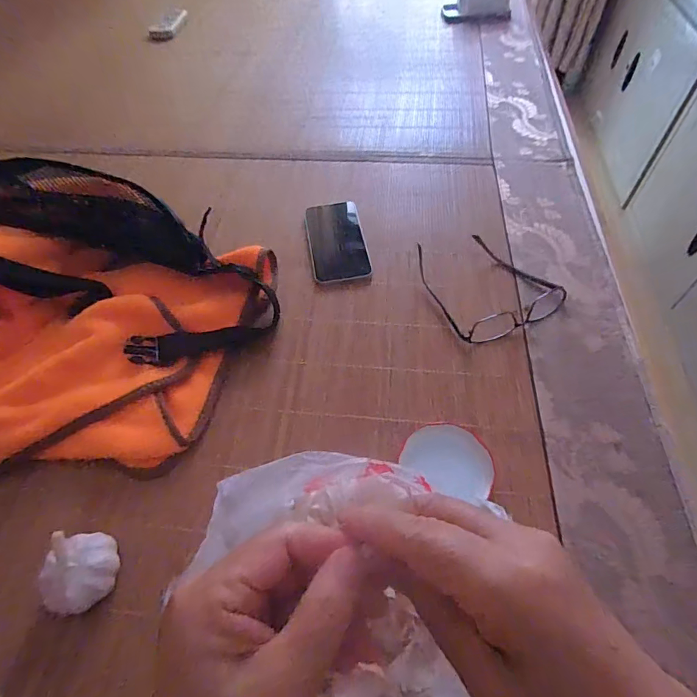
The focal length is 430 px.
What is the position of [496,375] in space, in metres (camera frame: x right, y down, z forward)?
(0.152, 0.027, 0.443)

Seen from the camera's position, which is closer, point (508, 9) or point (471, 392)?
point (471, 392)

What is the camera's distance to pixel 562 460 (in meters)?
0.39

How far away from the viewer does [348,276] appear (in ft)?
1.75

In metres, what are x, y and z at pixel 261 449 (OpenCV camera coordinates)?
(-0.082, 0.095, 0.407)

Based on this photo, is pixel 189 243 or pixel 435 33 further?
pixel 435 33

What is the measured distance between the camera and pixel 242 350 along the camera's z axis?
469mm

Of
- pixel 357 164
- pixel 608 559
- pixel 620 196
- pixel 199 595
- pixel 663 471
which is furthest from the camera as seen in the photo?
pixel 620 196

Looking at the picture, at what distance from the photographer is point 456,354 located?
457mm

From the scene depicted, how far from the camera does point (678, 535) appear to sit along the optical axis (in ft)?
1.14

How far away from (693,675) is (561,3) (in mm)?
1951

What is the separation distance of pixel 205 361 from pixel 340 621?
0.33 meters

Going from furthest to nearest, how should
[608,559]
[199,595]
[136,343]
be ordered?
[136,343] > [608,559] > [199,595]

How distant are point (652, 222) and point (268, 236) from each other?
1.11 m

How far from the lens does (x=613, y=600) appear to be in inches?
12.75

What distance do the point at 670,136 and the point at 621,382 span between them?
1063 millimetres

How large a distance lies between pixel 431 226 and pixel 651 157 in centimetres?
100.9

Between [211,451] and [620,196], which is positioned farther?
[620,196]

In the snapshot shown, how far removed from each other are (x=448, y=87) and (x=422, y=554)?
878 millimetres

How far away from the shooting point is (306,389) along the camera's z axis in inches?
17.55

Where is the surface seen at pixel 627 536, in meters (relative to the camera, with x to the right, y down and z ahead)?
(0.224, 0.151, 0.347)

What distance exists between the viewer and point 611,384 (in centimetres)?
42.9

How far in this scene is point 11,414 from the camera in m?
0.40
